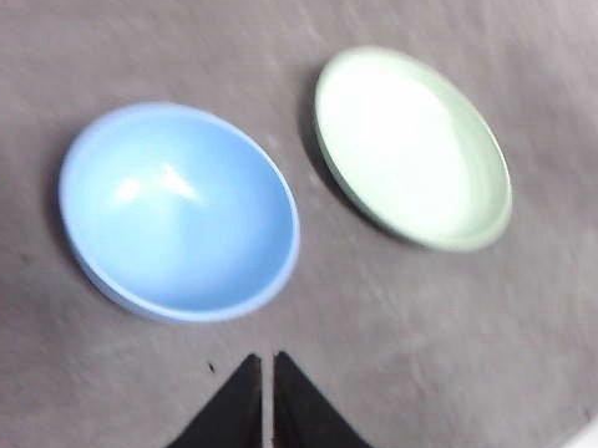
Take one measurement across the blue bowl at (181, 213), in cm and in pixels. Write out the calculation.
Actual size ≈ 14.2 cm
Edges: (60, 212), (297, 212)
Size in pixels = 297 − 60 = 237 px
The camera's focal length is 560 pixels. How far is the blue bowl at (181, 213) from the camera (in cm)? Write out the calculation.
Depth = focal length × actual size ÷ size in pixels = 560 × 14.2 ÷ 237 = 33.6 cm
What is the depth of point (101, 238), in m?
0.329
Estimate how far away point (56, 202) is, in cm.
34.3
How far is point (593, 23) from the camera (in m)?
0.836
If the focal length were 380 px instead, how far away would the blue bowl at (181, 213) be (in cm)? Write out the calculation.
Depth = focal length × actual size ÷ size in pixels = 380 × 14.2 ÷ 237 = 22.8 cm
